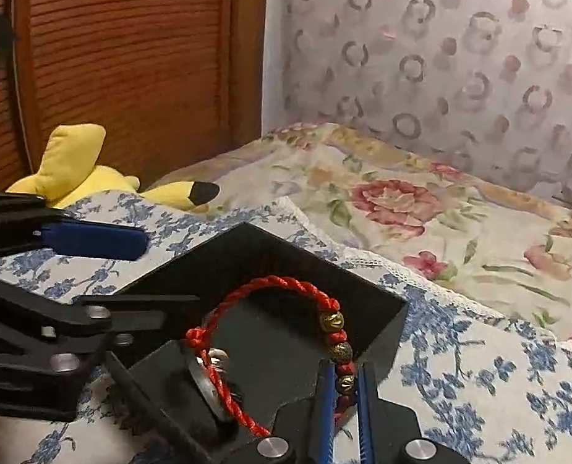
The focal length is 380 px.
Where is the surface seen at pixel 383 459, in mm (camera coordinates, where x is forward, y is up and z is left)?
(71, -50, -20)

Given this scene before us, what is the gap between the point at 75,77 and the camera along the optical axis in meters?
0.779

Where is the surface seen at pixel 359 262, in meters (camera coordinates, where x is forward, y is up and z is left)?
(0.742, -0.061, -0.145)

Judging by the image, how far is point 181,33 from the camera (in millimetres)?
1018

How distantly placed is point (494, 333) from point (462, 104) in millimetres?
1799

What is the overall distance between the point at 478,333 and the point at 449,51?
5.998 ft

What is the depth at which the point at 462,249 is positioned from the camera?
0.836 m

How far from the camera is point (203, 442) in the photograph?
0.180 m

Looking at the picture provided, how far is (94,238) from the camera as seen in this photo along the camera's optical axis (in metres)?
0.178

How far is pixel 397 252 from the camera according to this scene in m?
0.814

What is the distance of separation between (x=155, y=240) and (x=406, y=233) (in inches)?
26.68

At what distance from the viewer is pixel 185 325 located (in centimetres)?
14.8

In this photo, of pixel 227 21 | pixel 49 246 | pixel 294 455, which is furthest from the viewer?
pixel 227 21

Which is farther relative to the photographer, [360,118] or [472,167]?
[360,118]

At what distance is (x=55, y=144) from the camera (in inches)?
21.91

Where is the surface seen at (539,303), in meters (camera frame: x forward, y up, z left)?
(0.660, -0.140, -0.528)

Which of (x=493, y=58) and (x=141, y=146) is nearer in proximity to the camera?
(x=141, y=146)

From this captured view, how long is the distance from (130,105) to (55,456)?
981 millimetres

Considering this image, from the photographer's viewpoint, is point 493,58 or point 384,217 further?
point 493,58

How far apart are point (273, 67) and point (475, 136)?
4.056 ft

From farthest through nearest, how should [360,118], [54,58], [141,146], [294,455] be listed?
[360,118], [141,146], [54,58], [294,455]

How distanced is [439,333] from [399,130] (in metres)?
1.904

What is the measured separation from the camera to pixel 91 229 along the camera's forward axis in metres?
0.176
